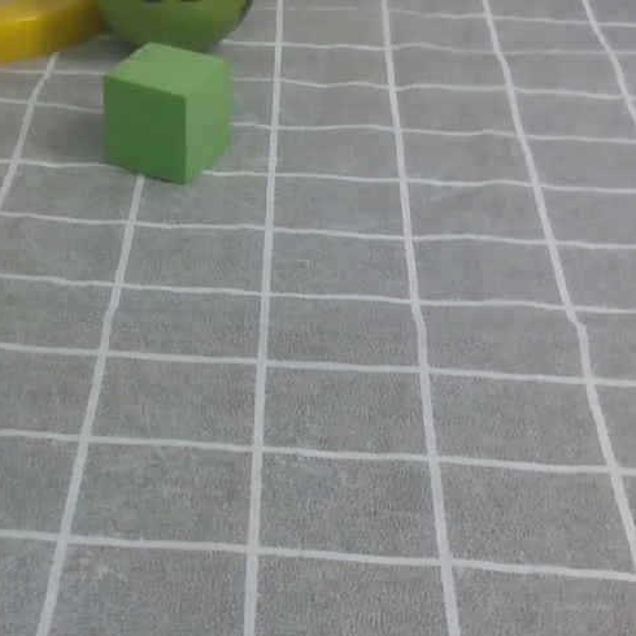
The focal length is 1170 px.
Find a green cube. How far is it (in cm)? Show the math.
Pixel: (169, 109)
Endpoints: (104, 110), (230, 116)
Apparent span = sqrt((230 - 104)**2 + (116 - 110)**2) = 126 px
Physical span ~ 4.8 cm
Depth = focal length * physical span / apparent span = 1170 * 4.8 / 126 = 44.6 cm
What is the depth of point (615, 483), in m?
0.32
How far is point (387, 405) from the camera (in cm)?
34.8
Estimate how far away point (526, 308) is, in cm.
38.5
